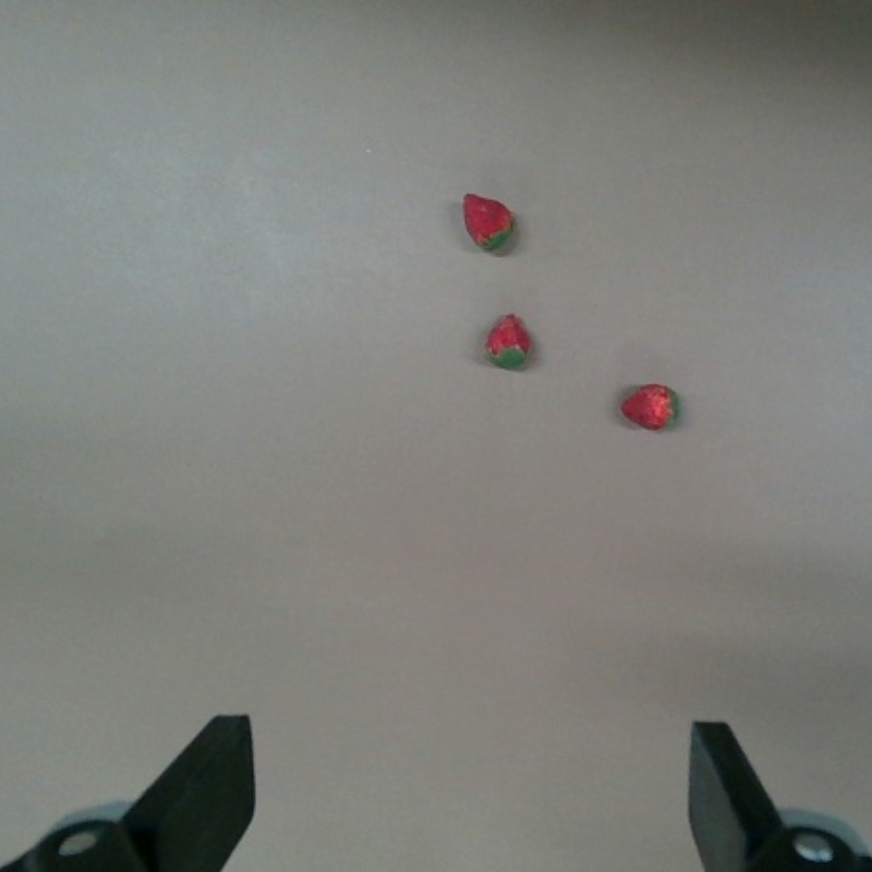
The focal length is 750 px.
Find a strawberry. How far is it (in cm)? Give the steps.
Pixel: (490, 221)
Edge pixels: (488, 200), (488, 250)
Size in the image = 250 - 200 = 50 px
Real size: about 3.2 cm
Depth = focal length * real size / size in the image = 750 * 3.2 / 50 = 48.0 cm
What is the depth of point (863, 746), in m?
0.569
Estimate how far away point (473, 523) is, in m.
0.553
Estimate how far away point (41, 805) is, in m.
0.596
